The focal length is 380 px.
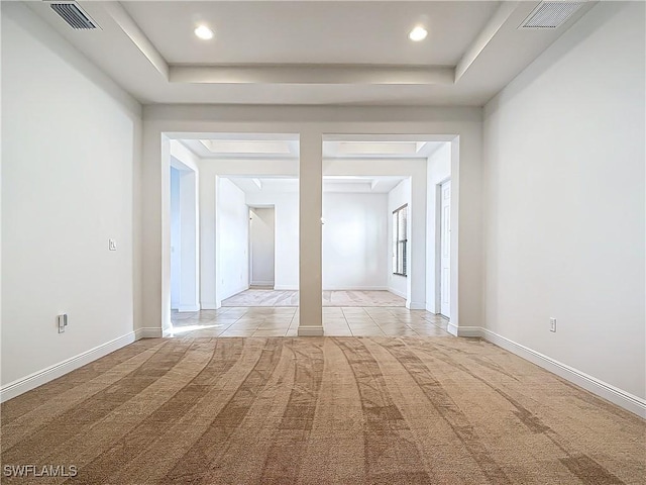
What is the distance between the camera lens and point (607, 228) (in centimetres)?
258

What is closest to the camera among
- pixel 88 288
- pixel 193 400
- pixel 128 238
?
pixel 193 400

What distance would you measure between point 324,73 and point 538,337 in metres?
3.25

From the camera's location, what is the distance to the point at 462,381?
115 inches

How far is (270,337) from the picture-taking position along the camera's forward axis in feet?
14.8

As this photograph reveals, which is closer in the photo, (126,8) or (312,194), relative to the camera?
(126,8)

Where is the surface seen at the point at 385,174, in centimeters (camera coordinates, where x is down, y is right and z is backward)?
(-125, 114, -703)

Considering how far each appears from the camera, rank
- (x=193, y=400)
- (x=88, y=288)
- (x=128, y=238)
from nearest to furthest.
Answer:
1. (x=193, y=400)
2. (x=88, y=288)
3. (x=128, y=238)

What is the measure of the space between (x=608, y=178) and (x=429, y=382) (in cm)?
190

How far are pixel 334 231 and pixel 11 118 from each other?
8.90 m

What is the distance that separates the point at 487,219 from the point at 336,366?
2524mm

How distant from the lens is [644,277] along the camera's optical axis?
89.7 inches

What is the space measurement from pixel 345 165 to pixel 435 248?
2.20 meters

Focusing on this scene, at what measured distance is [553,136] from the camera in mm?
3217

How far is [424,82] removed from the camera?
3955 millimetres

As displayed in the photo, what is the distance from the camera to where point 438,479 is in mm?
1638

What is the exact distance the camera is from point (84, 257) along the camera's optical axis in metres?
3.39

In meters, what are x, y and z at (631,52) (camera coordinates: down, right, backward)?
(-1.20, 1.94, -2.40)

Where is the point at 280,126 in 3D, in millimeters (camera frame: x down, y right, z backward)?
(-1384, -514, -4578)

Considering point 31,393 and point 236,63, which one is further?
point 236,63

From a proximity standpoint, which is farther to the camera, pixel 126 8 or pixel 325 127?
pixel 325 127

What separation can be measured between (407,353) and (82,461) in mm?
2819

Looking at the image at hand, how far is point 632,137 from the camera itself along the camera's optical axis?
7.86 ft
